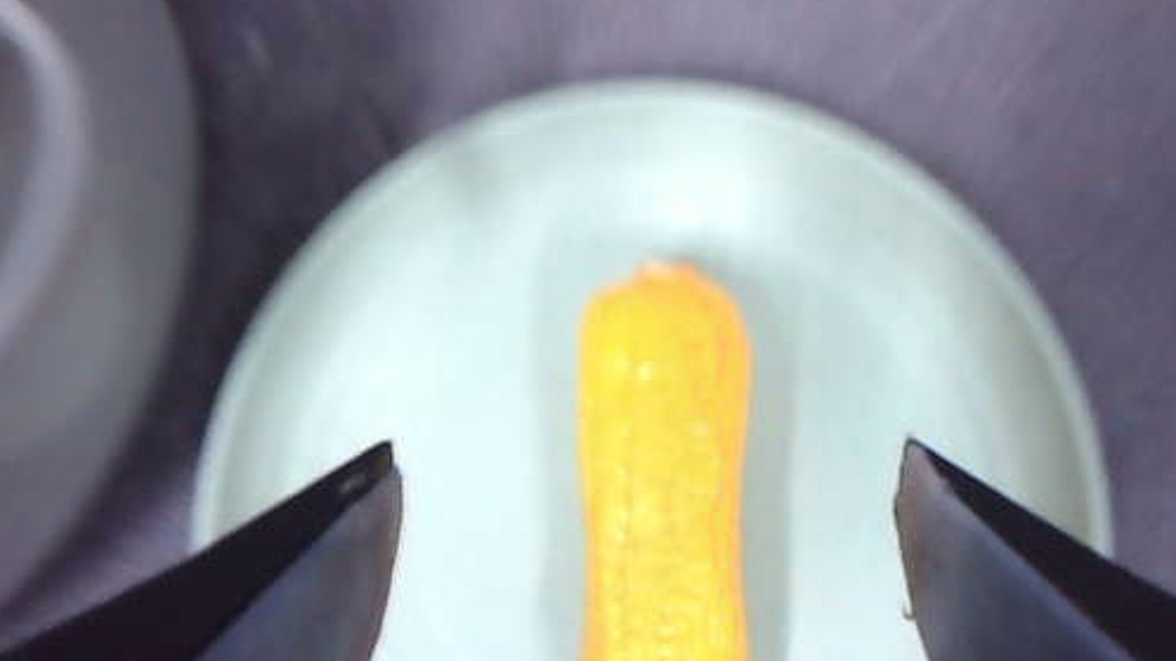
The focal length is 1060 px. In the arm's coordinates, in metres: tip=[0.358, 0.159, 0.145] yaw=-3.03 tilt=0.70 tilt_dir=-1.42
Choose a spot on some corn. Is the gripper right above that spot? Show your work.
Corn: pixel (664, 504)
Where the gripper would land: (662, 530)
Error right in the picture ≈ 0.001 m
Error up in the picture ≈ 0.006 m
Picture right, in the arm's axes = (cos(yaw), sin(yaw)) = (cos(-3.03), sin(-3.03)) = (-0.994, -0.111)
Picture up, in the arm's axes = (-sin(yaw), cos(yaw)) = (0.111, -0.994)
Move = error right × picture right + error up × picture up = 0.001 × (-0.994, -0.111) + 0.006 × (0.111, -0.994) = (0.000, -0.006) m
New position = tip + move = (0.358, 0.159) + (0.000, -0.006) = (0.358, 0.153) m
Distance to move = √(0.000² + (-0.006)²) = 0.006 m
Lined up (within 0.02 m)? 0.006 < 0.02, so yes
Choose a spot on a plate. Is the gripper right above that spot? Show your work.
Plate: pixel (943, 291)
Where the gripper would land: (662, 530)
Error right in the picture ≈ 0.066 m
Error up in the picture ≈ 0.058 m
Picture right, in the arm's axes = (cos(yaw), sin(yaw)) = (cos(-3.03), sin(-3.03)) = (-0.994, -0.111)
Picture up, in the arm's axes = (-sin(yaw), cos(yaw)) = (0.111, -0.994)
Move = error right × picture right + error up × picture up = 0.066 × (-0.994, -0.111) + 0.058 × (0.111, -0.994) = (-0.059, -0.065) m
New position = tip + move = (0.358, 0.159) + (-0.059, -0.065) = (0.299, 0.094) m
Distance to move = √((-0.059)² + (-0.065)²) = 0.088 m
Lined up (within 0.02 m)? 0.088 ≥ 0.02, so no
